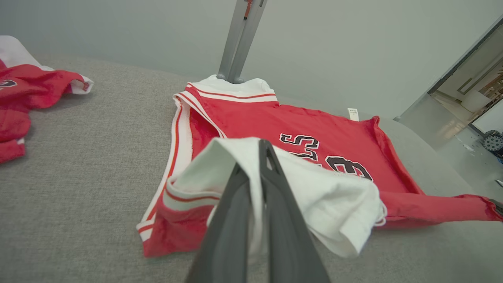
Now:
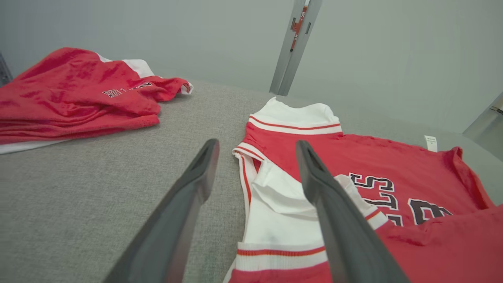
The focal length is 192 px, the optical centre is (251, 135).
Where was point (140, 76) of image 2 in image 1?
[7, 64]
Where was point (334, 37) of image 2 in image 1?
[291, 12]
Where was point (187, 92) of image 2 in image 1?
[83, 90]
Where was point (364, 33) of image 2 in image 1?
[323, 10]
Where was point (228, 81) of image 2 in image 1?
[168, 56]
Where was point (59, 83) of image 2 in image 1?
out of view
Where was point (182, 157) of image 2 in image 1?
[61, 215]
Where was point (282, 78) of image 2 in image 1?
[234, 56]
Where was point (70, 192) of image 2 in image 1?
out of view
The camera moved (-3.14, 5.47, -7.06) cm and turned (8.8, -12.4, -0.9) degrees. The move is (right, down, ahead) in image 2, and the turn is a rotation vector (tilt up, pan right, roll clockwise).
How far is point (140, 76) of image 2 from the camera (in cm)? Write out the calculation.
Same point in image 1: (7, 64)
Lens distortion: too large to triangulate
Depth by eye ~ 33.1 cm
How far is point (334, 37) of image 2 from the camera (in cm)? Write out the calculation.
Same point in image 1: (291, 12)
Lens distortion: small
Corrected for the turn = (291, 12) rotated by (-8.8, 12.4, 0.9) degrees = (333, 44)
Parallax in y = 44 - 37 = 7 px, too small to triangulate
Depth by eye ~ 63.6 cm
